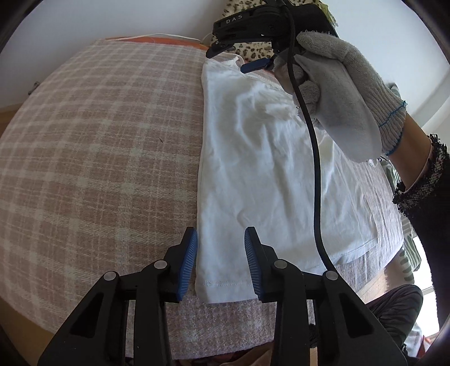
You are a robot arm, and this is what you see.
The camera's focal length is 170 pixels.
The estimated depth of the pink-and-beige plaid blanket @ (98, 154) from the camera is 13.7 centimeters.
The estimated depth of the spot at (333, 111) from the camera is 12.0 centimeters.
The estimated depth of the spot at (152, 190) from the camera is 14.3 centimeters.
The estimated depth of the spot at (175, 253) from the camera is 8.7 centimeters.
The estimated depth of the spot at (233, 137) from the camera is 21.0 centimeters.
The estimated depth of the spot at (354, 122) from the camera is 10.9 centimeters.
